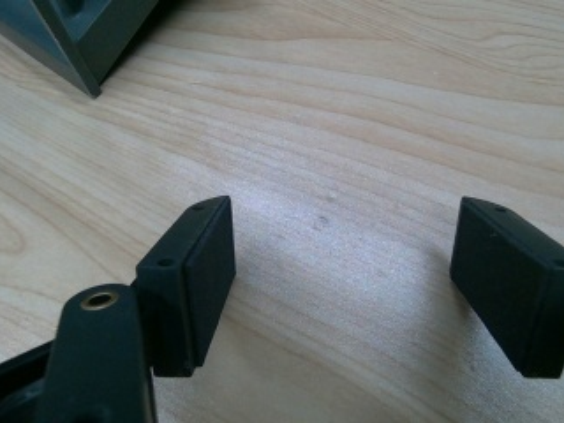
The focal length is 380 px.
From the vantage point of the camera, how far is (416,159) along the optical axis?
0.402 ft

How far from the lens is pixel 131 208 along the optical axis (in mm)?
121

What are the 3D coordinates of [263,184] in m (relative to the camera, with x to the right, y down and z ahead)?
(-0.005, -0.009, 0.122)

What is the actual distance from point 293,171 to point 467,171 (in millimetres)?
56

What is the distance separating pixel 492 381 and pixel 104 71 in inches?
6.20

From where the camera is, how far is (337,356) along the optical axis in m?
0.096

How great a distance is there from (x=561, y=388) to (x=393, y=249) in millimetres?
53

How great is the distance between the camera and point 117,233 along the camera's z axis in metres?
0.117

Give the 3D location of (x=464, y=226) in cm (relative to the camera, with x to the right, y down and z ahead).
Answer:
(4.1, 0.3, 8.4)

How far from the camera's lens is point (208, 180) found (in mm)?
124

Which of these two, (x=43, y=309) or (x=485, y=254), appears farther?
(x=43, y=309)

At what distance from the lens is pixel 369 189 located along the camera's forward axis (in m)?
0.118

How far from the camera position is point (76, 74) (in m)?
0.135

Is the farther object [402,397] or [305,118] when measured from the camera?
[305,118]

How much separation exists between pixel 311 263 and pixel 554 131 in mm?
97

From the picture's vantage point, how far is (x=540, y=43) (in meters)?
0.146

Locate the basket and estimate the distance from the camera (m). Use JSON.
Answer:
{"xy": [73, 34], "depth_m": 0.128}

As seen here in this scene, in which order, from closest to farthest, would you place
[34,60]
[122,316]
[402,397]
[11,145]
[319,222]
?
[122,316] → [402,397] → [319,222] → [11,145] → [34,60]
